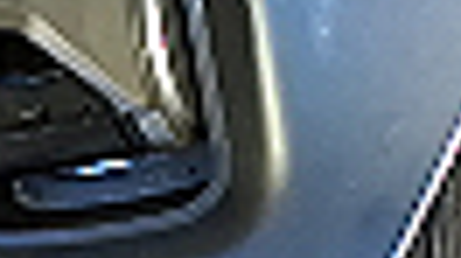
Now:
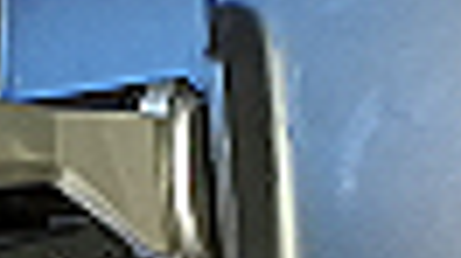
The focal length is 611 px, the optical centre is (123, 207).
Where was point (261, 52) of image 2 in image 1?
out of view
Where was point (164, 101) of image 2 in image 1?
out of view
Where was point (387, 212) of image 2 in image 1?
[365, 54]
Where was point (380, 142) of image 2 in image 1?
out of view
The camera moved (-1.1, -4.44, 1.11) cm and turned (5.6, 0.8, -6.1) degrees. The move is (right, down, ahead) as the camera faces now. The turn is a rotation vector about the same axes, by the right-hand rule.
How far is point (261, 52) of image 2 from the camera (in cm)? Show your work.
Same point in image 1: out of view, so can't triangulate
Depth by eye ≈ 40.1 cm
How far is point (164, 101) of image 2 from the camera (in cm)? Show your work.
Same point in image 1: out of view, so can't triangulate
Depth by eye ≈ 34.6 cm
